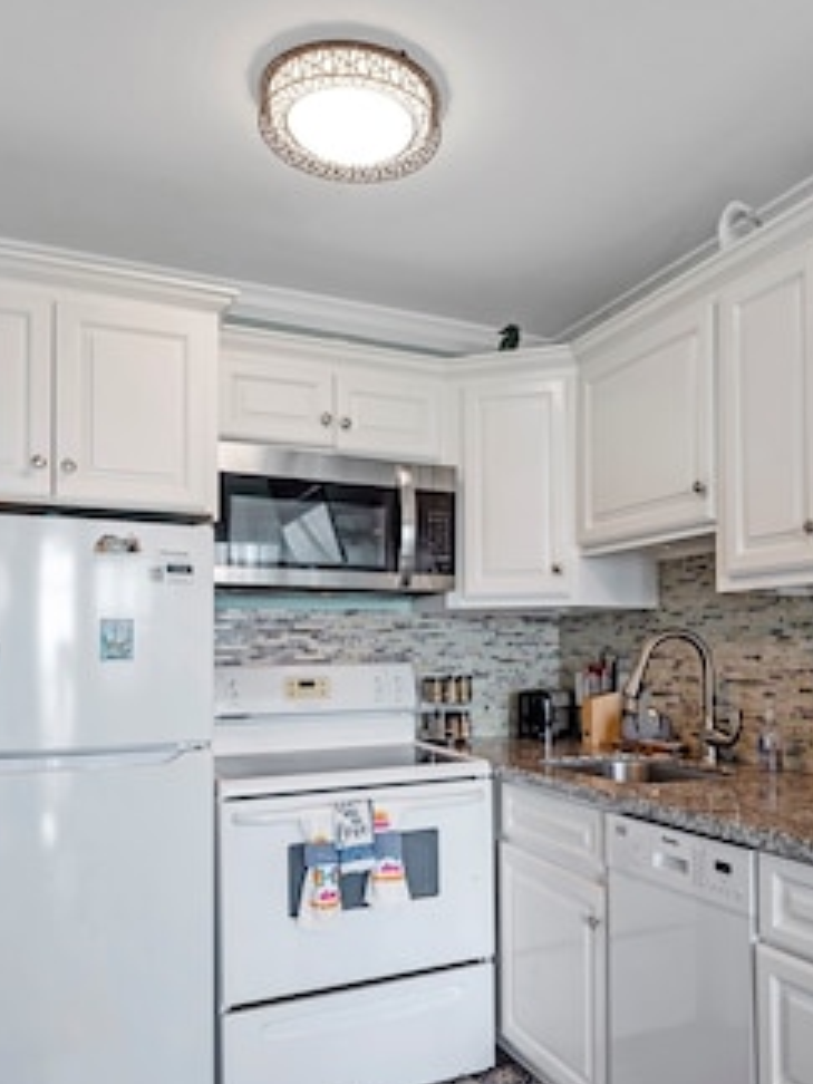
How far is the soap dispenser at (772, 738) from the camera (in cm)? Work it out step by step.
Edge pixels: (770, 704), (774, 772)
Actual span ≈ 19.0 cm
Span in the image = √((774 - 770)² + (772 - 704)²) = 68 px
Focal length ≈ 880 px
Distance from the camera = focal length × actual span / span in the image = 880 × 19.0 / 68 = 245.9 cm
